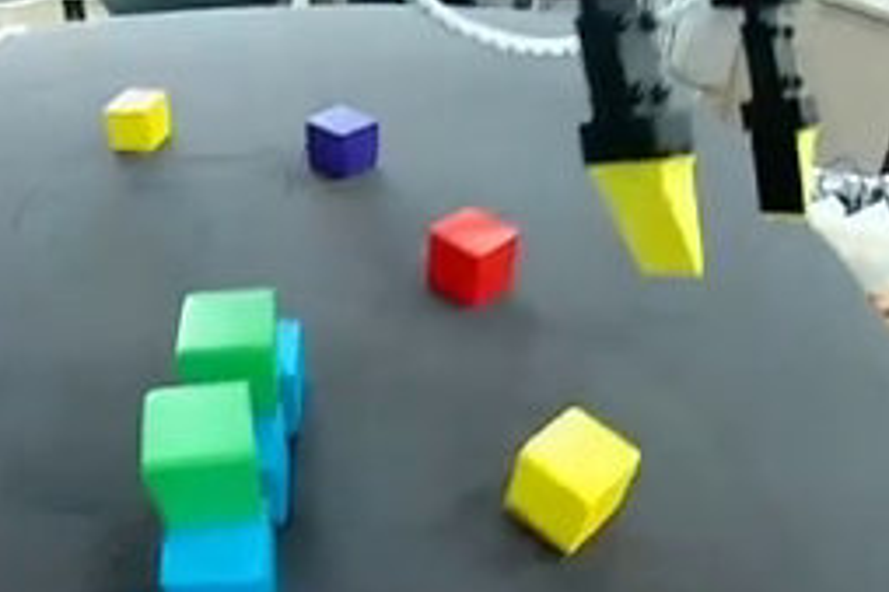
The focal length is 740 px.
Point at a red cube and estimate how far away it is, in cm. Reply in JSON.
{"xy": [470, 250], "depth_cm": 31.7}
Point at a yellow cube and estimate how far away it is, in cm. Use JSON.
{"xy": [579, 464], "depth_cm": 23.0}
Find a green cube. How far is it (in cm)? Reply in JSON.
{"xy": [201, 436], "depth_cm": 20.0}
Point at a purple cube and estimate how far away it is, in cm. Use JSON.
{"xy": [341, 138], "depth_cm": 40.5}
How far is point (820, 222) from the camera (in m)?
1.508
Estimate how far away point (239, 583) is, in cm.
20.3
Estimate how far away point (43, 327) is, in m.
0.327
